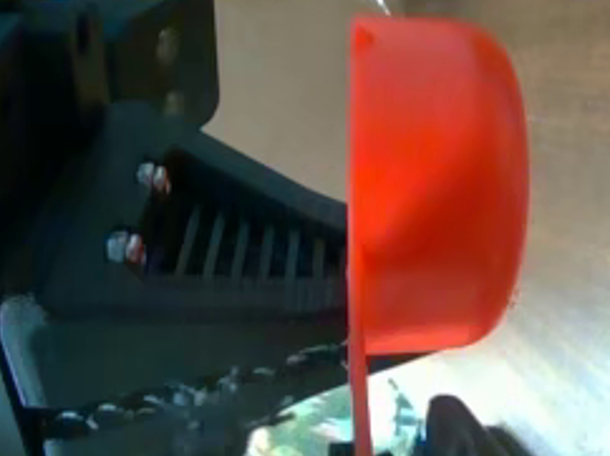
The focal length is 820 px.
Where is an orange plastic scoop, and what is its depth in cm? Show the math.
Location: (437, 107)
Edge pixels: (349, 302), (507, 302)
Size in the image = 507 - 349 = 158 px
True size ≈ 2.5 cm
Distance = focal length · true size / size in the image = 820 · 2.5 / 158 = 13.0 cm
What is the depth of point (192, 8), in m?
0.217
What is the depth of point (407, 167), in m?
0.118
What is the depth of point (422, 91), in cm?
12.2
